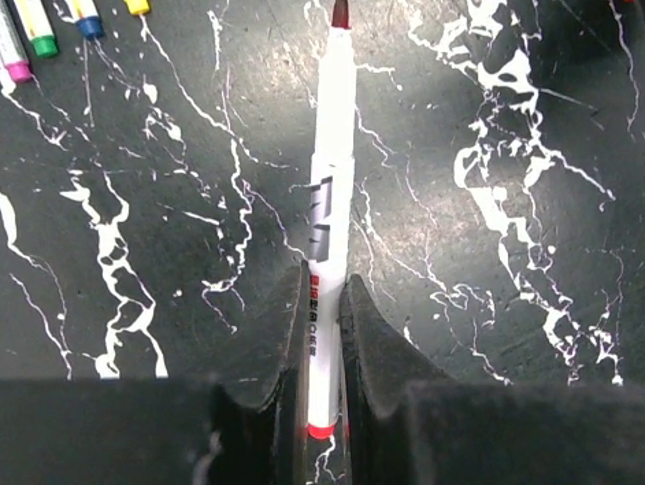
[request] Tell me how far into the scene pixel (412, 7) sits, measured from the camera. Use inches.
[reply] 10.1
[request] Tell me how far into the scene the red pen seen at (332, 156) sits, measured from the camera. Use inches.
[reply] 4.7
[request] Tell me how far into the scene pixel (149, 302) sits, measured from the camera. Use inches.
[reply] 11.0
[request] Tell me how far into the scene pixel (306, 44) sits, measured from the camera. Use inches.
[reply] 10.1
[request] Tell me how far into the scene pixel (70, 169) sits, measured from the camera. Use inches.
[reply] 10.4
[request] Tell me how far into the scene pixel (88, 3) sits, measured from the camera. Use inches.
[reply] 9.5
